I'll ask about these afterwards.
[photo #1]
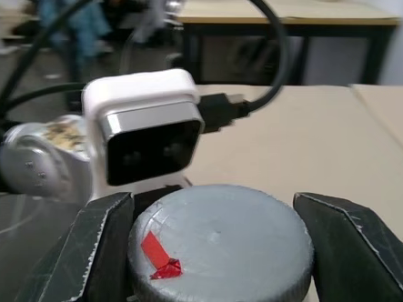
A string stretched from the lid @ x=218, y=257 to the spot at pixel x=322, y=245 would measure 0.026 metres.
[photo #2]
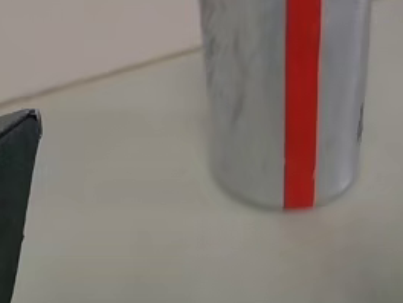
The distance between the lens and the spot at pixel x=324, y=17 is 0.157 metres.
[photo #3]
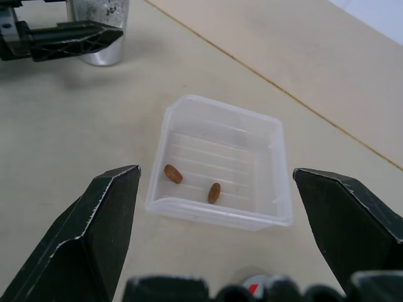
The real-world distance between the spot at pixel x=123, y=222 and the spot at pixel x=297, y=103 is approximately 0.329 metres.
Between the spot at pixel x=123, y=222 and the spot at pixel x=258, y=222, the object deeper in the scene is the spot at pixel x=258, y=222.
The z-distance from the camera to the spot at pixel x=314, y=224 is 0.088 metres.
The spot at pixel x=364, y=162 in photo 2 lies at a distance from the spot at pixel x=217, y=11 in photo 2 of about 0.085 metres.
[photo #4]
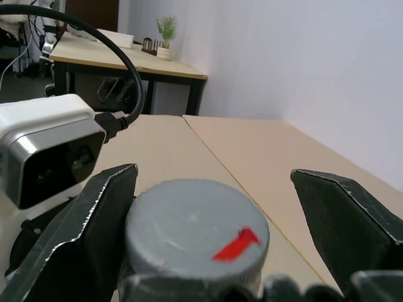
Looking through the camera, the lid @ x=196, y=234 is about 0.070 metres away.
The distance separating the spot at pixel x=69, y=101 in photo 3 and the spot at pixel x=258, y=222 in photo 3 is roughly 0.208 metres.
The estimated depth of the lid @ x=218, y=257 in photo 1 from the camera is 0.081 metres.
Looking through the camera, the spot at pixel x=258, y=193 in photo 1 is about 0.102 metres away.
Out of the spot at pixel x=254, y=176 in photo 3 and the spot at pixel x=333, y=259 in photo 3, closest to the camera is the spot at pixel x=333, y=259 in photo 3.
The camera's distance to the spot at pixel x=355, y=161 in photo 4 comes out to 0.664 metres.
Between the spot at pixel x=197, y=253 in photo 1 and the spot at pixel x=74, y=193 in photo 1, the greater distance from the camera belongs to the spot at pixel x=74, y=193 in photo 1.
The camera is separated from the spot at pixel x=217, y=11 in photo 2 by 0.161 metres.
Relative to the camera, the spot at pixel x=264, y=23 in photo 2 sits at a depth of 0.155 metres.
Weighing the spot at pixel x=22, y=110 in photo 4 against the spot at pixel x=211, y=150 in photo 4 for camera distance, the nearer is the spot at pixel x=22, y=110 in photo 4.
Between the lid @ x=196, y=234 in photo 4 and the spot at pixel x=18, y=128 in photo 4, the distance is 0.094 metres.
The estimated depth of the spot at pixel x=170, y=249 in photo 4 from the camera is 0.063 metres.
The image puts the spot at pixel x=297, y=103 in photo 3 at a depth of 0.352 metres.
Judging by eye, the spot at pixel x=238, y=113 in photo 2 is 0.176 metres from the camera.
